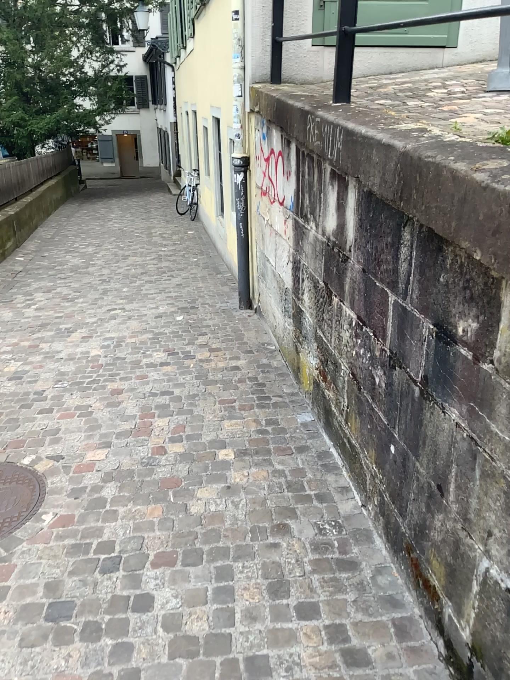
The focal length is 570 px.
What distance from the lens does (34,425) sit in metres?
3.27

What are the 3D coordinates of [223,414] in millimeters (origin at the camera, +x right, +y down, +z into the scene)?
(-179, 475, 3279)

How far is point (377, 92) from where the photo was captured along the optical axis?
337cm

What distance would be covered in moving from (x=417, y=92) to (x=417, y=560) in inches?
103

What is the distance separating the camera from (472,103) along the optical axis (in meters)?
2.67

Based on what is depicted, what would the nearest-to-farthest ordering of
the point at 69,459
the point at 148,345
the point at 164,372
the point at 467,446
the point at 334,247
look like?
the point at 467,446 < the point at 334,247 < the point at 69,459 < the point at 164,372 < the point at 148,345

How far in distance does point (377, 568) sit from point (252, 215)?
10.5 feet

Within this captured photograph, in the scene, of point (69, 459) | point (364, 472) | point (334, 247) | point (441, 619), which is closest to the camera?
point (441, 619)

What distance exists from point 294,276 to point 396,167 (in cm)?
181

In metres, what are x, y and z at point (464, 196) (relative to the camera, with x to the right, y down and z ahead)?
(0.47, -0.30, 1.26)

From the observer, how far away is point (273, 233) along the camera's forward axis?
13.4ft

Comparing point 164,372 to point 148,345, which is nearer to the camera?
point 164,372

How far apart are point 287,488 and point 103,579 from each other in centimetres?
88

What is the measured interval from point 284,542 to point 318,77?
3542mm

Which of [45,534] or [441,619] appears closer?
[441,619]

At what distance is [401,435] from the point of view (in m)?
1.92

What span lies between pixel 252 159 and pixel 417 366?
310 cm

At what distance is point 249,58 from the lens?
4.45m

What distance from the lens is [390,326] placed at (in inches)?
76.7

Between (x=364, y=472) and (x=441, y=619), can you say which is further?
(x=364, y=472)

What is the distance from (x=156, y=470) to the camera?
2758mm

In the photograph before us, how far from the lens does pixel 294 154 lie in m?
3.22

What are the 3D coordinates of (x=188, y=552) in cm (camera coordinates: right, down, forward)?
(-25, 85, 219)
